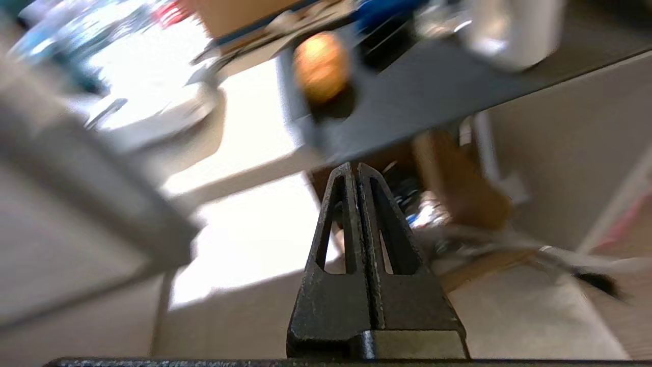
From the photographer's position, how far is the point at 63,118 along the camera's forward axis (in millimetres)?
302

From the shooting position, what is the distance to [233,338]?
48.01 inches

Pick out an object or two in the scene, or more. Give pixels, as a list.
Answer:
- worktop (433, 96)
